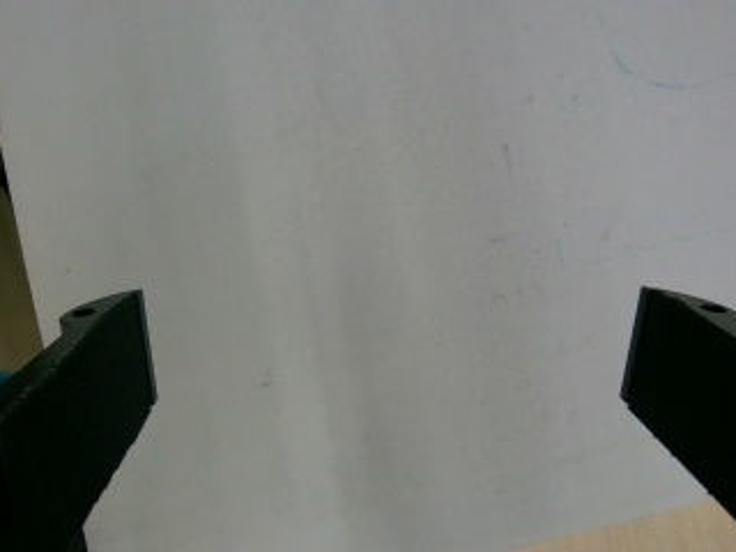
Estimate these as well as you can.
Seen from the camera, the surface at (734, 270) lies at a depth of 25.2 centimetres.
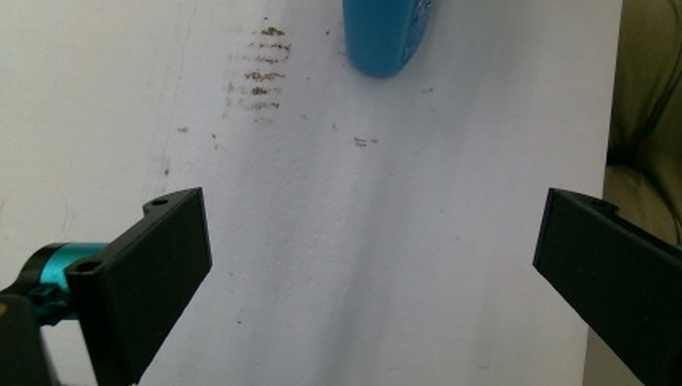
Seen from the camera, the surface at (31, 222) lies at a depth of 24.7 centimetres.
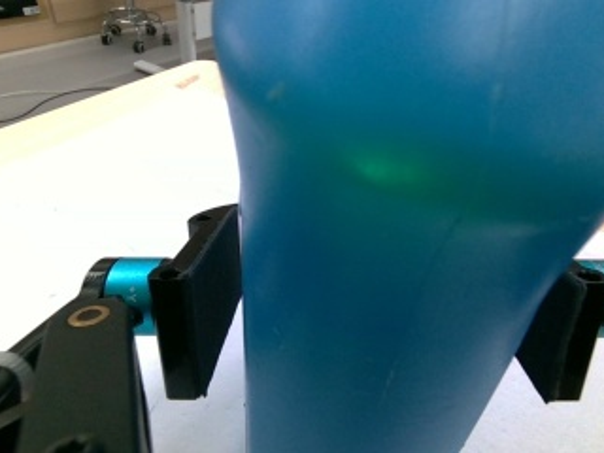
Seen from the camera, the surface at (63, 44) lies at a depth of 228.5 centimetres.
